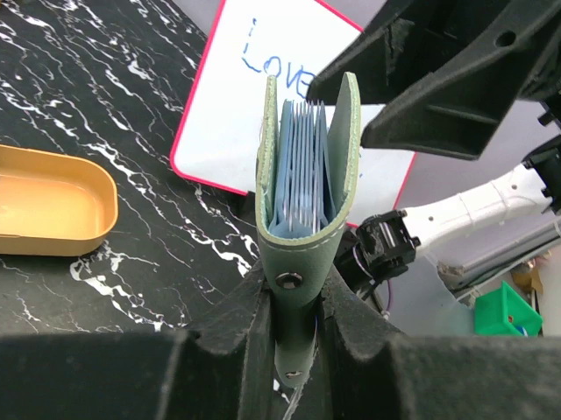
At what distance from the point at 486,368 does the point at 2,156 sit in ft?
1.525

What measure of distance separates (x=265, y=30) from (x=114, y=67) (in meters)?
0.245

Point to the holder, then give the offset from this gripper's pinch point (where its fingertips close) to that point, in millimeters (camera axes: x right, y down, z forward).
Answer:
[305, 174], offset (0, -29, -46)

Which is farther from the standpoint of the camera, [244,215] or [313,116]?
[244,215]

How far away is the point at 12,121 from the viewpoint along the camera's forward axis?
446 millimetres

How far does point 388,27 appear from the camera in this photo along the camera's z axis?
0.669 ft

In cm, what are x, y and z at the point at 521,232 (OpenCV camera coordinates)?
(48.8, 4.5, 73.2)

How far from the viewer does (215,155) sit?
0.529 meters

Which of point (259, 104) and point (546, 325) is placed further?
point (546, 325)

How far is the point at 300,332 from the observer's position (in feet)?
0.384

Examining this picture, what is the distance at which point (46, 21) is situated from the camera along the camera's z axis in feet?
1.836

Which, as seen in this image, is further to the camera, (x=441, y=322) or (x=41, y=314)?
(x=441, y=322)

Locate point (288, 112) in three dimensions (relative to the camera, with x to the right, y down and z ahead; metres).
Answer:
(0.003, -0.030, 0.118)

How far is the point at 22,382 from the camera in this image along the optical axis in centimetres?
3.1

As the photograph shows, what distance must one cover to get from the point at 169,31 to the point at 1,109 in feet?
1.227

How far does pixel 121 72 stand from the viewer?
59.2 centimetres

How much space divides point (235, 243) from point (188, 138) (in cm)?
15.5

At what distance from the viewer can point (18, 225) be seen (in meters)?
0.383
